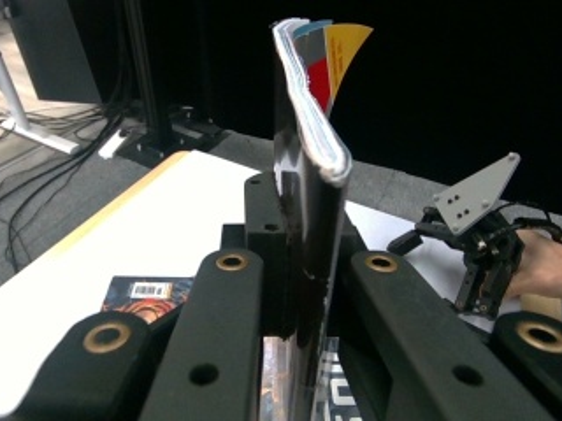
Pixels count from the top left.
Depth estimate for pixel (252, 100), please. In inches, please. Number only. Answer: 61.5
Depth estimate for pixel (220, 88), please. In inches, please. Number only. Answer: 62.8
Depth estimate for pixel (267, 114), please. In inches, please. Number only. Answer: 61.5
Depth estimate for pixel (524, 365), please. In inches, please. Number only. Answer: 2.2
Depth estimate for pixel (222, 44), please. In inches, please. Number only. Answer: 57.3
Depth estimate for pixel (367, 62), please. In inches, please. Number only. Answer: 47.9
